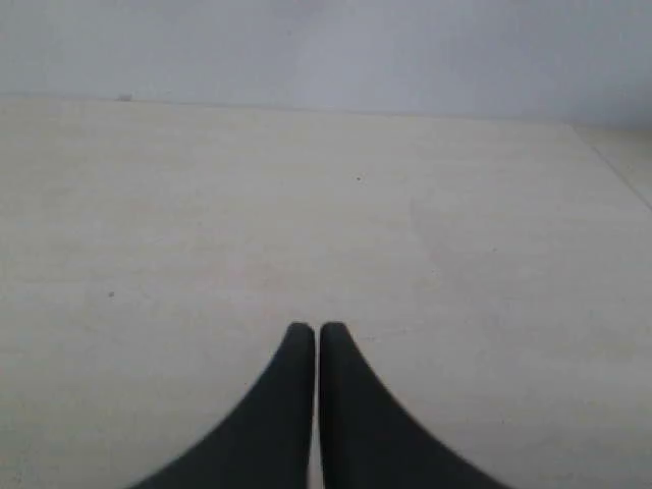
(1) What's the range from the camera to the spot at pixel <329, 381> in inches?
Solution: approximately 3.6 inches
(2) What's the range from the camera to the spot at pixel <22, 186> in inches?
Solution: approximately 18.6 inches
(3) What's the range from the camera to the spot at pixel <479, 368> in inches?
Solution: approximately 13.4 inches
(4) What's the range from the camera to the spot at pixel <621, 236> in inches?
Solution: approximately 18.8 inches
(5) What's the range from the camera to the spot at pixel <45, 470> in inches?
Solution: approximately 10.5 inches
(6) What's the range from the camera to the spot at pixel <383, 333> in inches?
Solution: approximately 14.1 inches
